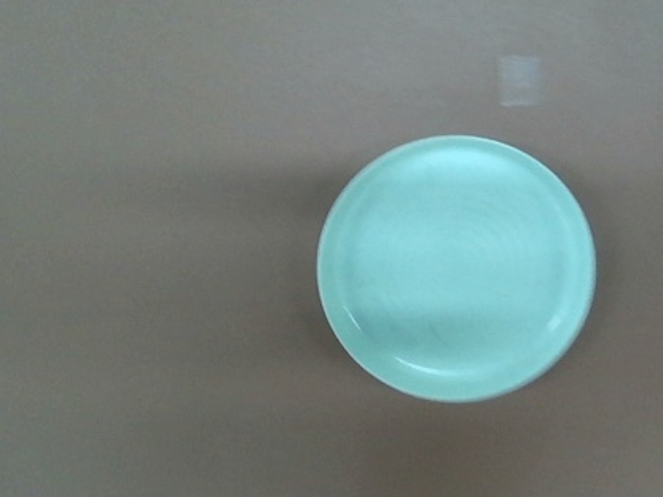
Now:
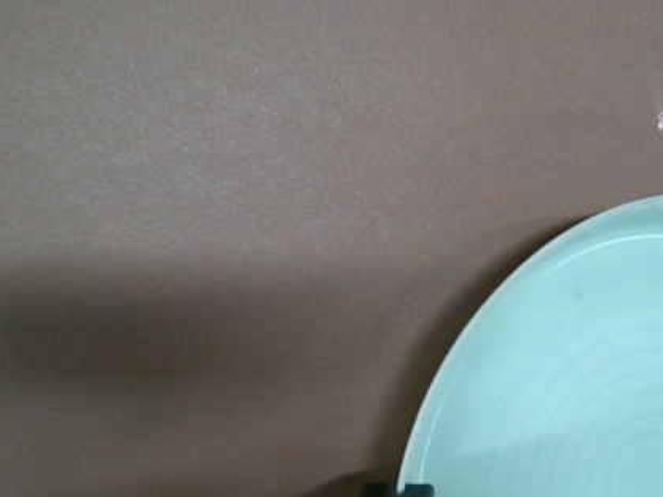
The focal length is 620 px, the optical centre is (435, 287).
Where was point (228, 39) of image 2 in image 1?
[295, 42]
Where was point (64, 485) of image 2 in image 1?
[226, 196]
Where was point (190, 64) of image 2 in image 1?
[281, 51]
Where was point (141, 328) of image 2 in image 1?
[255, 147]
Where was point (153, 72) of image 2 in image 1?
[268, 54]
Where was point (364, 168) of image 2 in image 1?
[343, 97]
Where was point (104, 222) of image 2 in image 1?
[247, 107]
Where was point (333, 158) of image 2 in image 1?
[331, 92]
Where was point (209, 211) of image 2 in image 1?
[282, 107]
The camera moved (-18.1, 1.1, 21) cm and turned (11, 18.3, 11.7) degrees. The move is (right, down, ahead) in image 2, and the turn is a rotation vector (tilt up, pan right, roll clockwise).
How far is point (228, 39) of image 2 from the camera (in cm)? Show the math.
In image 1: (295, 42)
Lens distortion: small
Corrected for the turn = (295, 42) rotated by (-11, -18.3, -11.7) degrees = (36, 204)
Disparity in x = 36 − 228 = -192 px
Pixels from centre = 36 − 435 = -399 px
Depth = (focal length × move right − pixels from centre × move ahead) / disparity = (620 × (-18.1) − (-399) × 21) / (-192) = (-11222 − (-8379)) / (-192) = -2843 / (-192) = 14.8 cm
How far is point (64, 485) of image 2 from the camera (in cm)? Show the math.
In image 1: (226, 196)
Lens distortion: small
Corrected for the turn = (226, 196) rotated by (-11, -18.3, -11.7) degrees = (-34, 385)
Disparity in y = 385 − 485 = -100 px
Pixels from centre = 385 − 287 = 98 px
Depth = (focal length × move down − pixels from centre × move ahead) / disparity = (620 × 1.1 − 98 × 21) / (-100) = (682 − 2058) / (-100) = -1376 / (-100) = 13.8 cm
